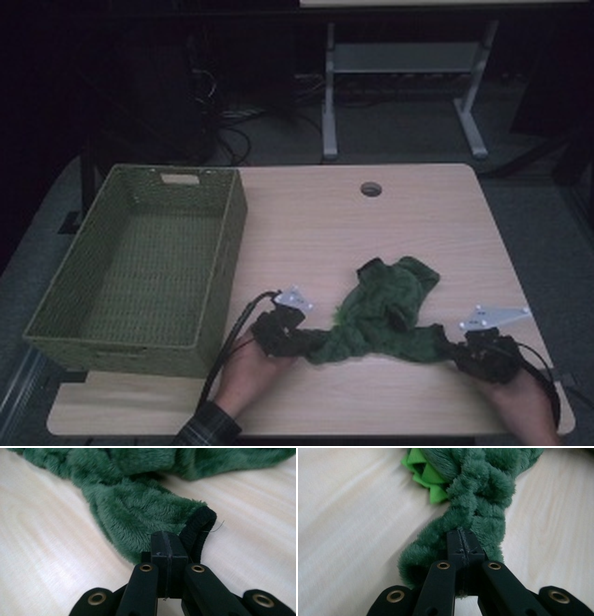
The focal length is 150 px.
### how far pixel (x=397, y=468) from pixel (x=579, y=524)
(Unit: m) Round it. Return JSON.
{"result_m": 0.20}

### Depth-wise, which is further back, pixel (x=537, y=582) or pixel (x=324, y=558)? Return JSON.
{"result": "pixel (x=537, y=582)"}

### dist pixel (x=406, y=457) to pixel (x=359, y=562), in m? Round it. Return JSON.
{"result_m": 0.09}

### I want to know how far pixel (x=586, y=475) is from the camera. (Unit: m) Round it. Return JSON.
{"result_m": 0.22}

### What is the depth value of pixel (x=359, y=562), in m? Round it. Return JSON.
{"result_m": 0.09}

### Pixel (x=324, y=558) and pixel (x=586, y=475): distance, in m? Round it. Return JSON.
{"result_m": 0.32}

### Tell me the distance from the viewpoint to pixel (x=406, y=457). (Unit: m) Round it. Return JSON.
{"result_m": 0.13}

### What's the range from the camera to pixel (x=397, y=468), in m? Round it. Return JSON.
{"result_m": 0.13}

